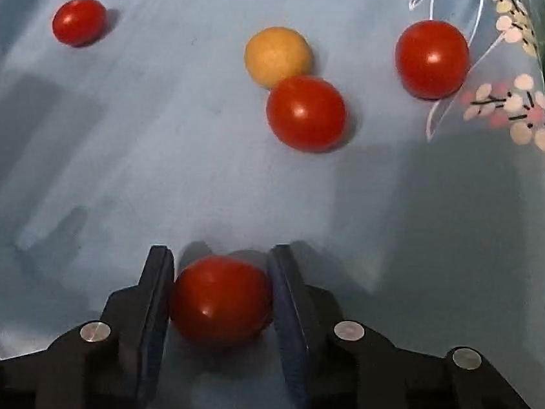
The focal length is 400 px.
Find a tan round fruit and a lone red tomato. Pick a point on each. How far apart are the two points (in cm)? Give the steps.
Tan round fruit: pixel (279, 55), depth ≈ 14.6 cm
Lone red tomato: pixel (79, 22), depth ≈ 18.9 cm
Difference in the image plane ≈ 10.0 cm
Depth difference = 18.9 - 14.6 = 4.3 cm
Straight-line distance = √(difference in the image plane² + depth difference²) = √(10.0² + 4.3²) = 10.9 cm
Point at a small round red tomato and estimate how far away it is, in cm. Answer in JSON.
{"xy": [221, 301], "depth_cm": 10.1}
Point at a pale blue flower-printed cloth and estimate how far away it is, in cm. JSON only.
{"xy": [158, 164], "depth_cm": 15.3}
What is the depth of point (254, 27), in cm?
18.0
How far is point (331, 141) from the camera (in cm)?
13.2
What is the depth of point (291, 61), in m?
0.145
